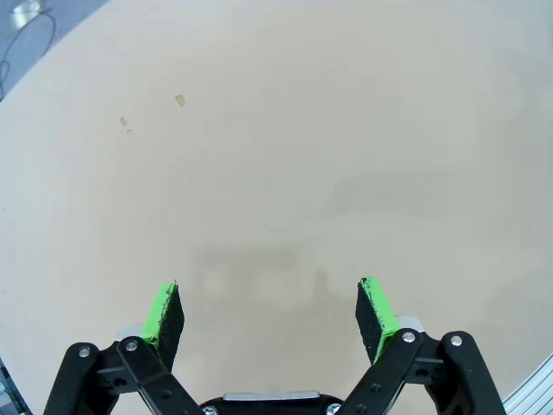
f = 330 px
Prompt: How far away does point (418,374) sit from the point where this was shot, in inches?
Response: 3.6

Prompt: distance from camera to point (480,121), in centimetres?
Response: 25.8

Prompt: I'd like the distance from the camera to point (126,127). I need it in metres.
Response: 0.286

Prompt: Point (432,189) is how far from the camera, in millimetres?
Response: 256

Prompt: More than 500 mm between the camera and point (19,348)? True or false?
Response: false

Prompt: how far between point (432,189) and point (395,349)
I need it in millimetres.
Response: 202

